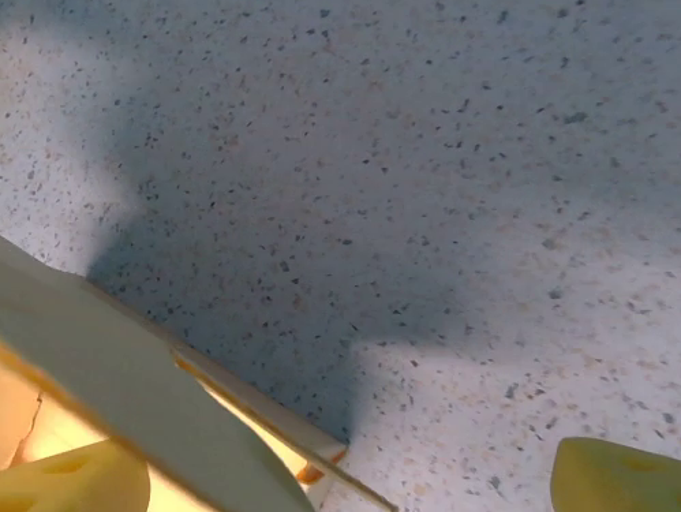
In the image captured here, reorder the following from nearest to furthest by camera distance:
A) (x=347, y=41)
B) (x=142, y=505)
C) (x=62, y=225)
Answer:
(x=142, y=505) < (x=347, y=41) < (x=62, y=225)

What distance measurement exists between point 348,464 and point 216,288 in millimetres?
90

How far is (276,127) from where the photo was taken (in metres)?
0.225

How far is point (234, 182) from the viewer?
0.755 feet

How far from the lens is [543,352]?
0.181m

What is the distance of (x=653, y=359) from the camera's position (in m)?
0.169

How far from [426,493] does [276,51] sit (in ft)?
0.610

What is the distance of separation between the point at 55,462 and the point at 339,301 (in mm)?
135

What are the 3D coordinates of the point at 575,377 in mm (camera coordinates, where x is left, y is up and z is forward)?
(-78, -40, 176)

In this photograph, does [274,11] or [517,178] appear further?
[274,11]

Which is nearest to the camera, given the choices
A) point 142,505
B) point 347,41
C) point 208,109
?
point 142,505

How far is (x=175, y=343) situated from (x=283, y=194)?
0.079 m

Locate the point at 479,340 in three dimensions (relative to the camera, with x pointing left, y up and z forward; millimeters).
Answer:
(-49, -30, 189)

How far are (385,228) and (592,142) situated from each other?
0.255 ft

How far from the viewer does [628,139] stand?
178mm

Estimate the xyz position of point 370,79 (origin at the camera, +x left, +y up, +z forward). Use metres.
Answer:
(-0.012, 0.069, 0.212)

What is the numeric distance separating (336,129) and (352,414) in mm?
112

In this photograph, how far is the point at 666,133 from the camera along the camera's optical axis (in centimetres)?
17.4

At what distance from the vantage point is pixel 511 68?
193mm

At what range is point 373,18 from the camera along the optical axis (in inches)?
8.43

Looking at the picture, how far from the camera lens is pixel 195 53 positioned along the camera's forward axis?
0.797ft

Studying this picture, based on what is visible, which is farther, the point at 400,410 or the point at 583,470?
the point at 400,410

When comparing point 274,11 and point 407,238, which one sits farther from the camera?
point 274,11
